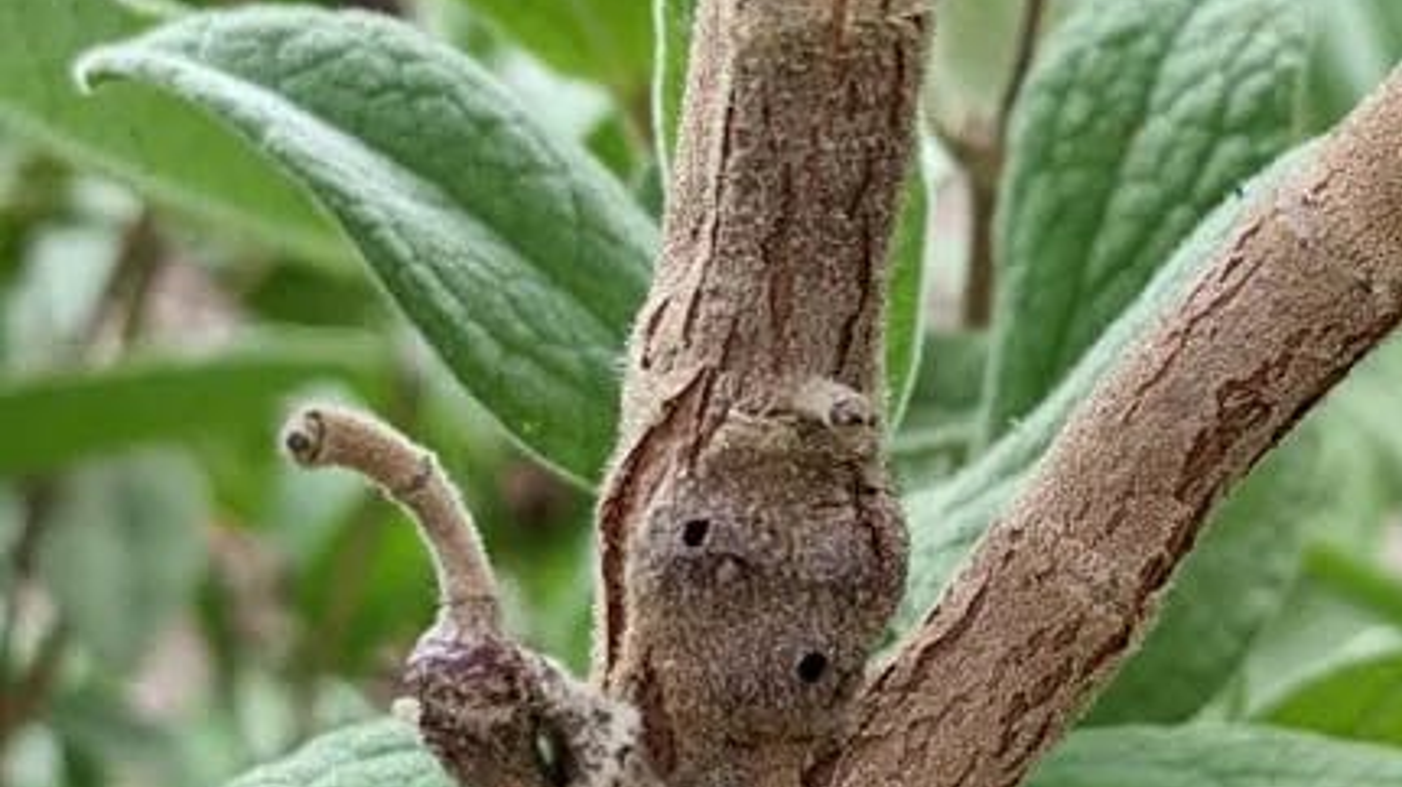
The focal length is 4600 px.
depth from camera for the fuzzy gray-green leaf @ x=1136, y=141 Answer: Looks like 25.2 centimeters.
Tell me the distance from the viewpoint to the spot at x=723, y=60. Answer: Looks like 19.2 centimeters.
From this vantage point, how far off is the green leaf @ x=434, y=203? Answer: Roughly 23.7 centimeters from the viewpoint.
